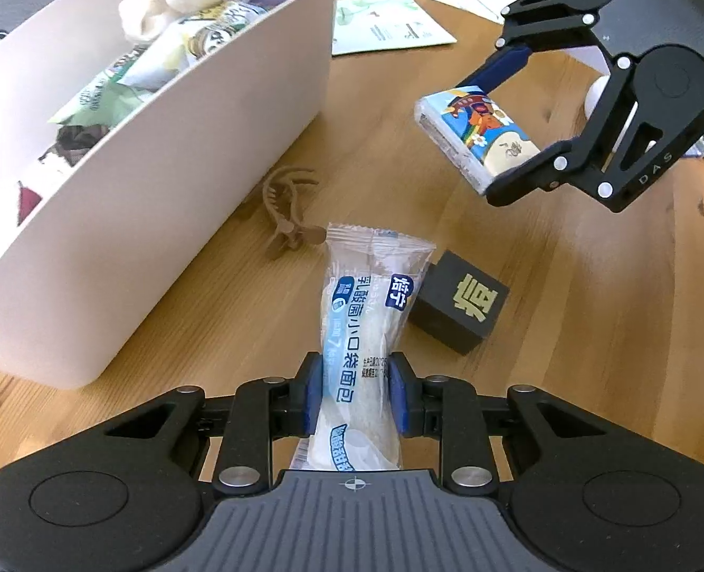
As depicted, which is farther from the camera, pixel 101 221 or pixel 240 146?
pixel 240 146

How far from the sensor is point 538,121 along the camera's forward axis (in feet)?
0.97

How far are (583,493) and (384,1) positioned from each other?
1.563 feet

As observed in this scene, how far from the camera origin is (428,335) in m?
0.21

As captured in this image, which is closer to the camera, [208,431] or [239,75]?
[208,431]

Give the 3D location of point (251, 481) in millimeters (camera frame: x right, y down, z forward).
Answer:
(-18, 34, 62)

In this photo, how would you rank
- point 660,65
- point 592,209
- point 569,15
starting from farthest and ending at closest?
1. point 592,209
2. point 569,15
3. point 660,65

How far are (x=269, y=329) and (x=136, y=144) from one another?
11.9 cm

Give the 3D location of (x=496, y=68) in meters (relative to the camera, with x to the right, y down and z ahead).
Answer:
(0.089, -0.133, 0.205)

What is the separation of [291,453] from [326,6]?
230 millimetres

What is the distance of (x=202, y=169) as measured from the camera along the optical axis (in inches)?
6.63

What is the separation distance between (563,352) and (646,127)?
0.14m

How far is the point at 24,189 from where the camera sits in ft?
0.56

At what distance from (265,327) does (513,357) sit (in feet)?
0.45

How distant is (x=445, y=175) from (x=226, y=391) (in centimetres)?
19.5

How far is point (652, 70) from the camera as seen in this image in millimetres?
122

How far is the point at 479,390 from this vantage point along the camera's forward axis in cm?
19.8

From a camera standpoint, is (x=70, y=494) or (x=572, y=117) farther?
(x=572, y=117)

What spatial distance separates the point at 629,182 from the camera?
132 millimetres

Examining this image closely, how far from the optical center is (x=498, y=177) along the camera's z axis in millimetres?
190

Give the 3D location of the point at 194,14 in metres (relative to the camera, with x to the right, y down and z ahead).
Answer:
(-0.089, -0.151, 0.170)

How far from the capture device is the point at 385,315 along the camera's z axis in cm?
15.1

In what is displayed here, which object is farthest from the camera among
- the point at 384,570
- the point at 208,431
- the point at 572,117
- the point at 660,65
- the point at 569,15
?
the point at 572,117
